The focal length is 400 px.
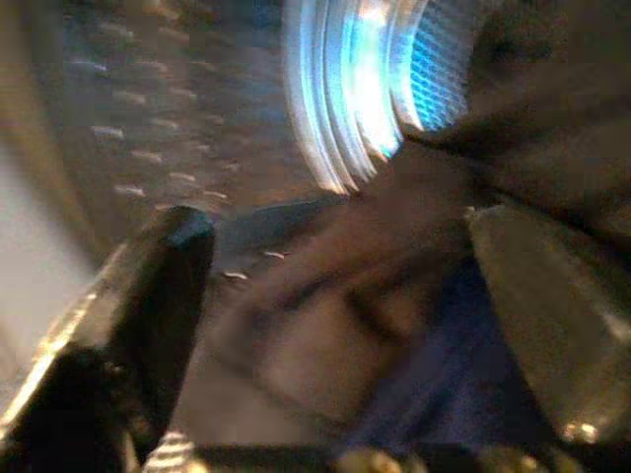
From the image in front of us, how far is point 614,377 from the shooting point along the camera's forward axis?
60 mm

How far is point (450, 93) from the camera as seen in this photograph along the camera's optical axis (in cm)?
53.0

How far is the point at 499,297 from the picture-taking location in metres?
0.088

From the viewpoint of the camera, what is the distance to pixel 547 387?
7.2 centimetres

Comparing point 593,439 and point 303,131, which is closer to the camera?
point 593,439

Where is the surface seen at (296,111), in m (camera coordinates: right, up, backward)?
(-0.027, 0.165, -0.545)

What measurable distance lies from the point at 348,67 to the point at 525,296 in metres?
0.521

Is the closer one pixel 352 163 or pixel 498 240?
pixel 498 240

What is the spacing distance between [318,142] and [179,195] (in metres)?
0.207

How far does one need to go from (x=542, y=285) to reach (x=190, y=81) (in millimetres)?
450

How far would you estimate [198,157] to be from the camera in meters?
0.473

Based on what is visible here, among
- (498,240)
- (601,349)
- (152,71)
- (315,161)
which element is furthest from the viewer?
(315,161)

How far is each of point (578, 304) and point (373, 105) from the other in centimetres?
52.6

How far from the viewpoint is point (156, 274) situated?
2.63 inches

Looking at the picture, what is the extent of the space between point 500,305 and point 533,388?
0.018 meters

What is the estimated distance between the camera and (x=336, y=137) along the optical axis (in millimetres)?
561

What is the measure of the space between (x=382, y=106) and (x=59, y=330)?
1.790 ft

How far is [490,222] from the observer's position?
93 millimetres

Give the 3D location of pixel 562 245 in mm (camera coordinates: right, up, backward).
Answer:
(43, -2, -70)

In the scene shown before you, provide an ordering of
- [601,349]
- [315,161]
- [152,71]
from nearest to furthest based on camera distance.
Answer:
[601,349], [152,71], [315,161]

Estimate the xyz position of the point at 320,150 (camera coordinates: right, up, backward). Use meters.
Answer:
(0.006, 0.115, -0.562)

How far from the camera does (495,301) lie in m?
0.090

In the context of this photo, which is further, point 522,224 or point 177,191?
point 177,191
